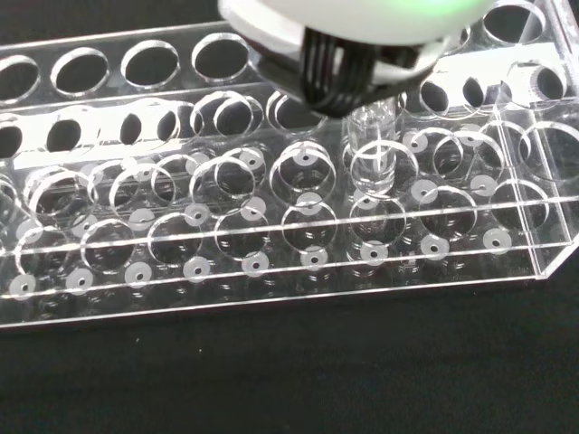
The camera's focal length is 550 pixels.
Query: what depth is point (205, 42) at
(A) 9 centimetres
(B) 19 centimetres
Result: (B) 19 centimetres
Query: Work out how far point (12, 409) is from the camera's viewpoint.
(A) 31 centimetres
(B) 21 centimetres
Result: (B) 21 centimetres
Query: please estimate depth for point (191, 289)
(A) 22 centimetres
(B) 79 centimetres
(C) 42 centimetres
Result: (A) 22 centimetres
Query: Tell me if point (97, 400) is beyond 10 centimetres from the camera.
(A) No
(B) Yes
Result: (B) Yes
Query: Need depth of point (550, 418) from the camera.
(A) 5 centimetres
(B) 13 centimetres
(C) 19 centimetres
(D) 8 centimetres
Result: (C) 19 centimetres
Query: the camera and point (20, 350) more than 10 centimetres apart?
(A) No
(B) Yes
Result: (B) Yes
